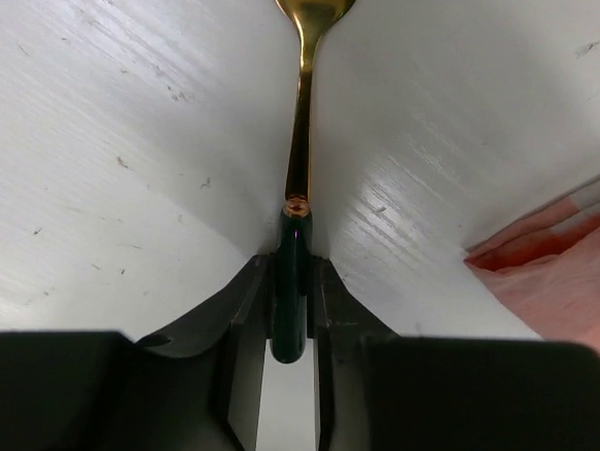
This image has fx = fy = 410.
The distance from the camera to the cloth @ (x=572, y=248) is 12.2 cm.
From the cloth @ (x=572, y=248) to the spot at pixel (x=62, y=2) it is 15.6 cm.
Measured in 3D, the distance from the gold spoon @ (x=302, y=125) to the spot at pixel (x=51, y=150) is 7.7 cm.
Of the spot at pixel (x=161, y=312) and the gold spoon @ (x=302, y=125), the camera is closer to the gold spoon @ (x=302, y=125).
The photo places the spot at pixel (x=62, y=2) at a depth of 9.6 cm.
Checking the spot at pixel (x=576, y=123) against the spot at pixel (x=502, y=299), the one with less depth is the spot at pixel (x=576, y=123).
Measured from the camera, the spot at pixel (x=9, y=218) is 14.2 cm away.
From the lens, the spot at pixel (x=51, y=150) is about 12.3 cm away.
